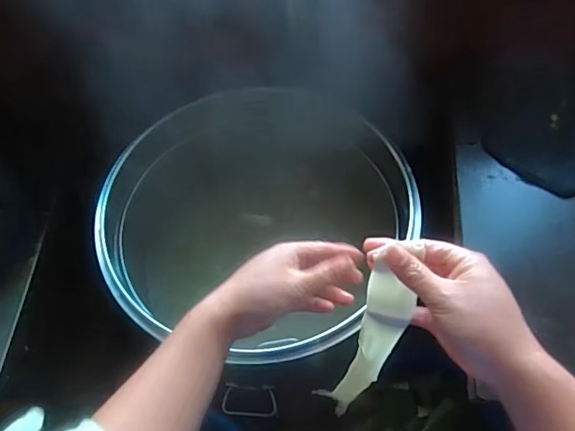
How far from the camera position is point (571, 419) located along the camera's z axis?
300mm

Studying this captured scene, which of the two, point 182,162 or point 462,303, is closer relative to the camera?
point 462,303

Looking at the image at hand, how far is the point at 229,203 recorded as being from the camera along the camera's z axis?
3.308 ft

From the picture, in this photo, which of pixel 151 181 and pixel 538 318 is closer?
pixel 538 318

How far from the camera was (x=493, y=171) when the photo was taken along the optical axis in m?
0.769

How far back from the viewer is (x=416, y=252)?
371 millimetres

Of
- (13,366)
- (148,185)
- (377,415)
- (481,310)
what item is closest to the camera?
(481,310)

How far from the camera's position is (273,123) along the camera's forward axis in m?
0.975

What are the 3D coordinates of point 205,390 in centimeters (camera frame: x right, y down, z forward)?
(-6.3, 13.6, 36.7)

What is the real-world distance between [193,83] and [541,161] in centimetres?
60.4

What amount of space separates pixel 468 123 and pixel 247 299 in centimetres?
56.4

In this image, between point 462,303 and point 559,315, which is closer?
point 462,303

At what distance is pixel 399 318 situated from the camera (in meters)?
0.411

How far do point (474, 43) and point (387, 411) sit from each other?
812 millimetres

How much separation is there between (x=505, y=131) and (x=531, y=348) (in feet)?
1.825

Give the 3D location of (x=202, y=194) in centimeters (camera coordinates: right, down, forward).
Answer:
(-16.8, -3.7, 97.9)

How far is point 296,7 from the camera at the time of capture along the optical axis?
0.849 meters

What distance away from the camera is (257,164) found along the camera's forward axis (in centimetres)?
100.0

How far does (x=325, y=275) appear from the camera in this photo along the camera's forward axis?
0.402 m

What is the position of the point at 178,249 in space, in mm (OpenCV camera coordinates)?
(-217, 70, 967)

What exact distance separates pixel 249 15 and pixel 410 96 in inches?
12.14

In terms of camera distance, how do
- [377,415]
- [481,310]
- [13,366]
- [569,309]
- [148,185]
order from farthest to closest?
1. [377,415]
2. [148,185]
3. [13,366]
4. [569,309]
5. [481,310]

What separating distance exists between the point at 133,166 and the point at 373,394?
760 millimetres
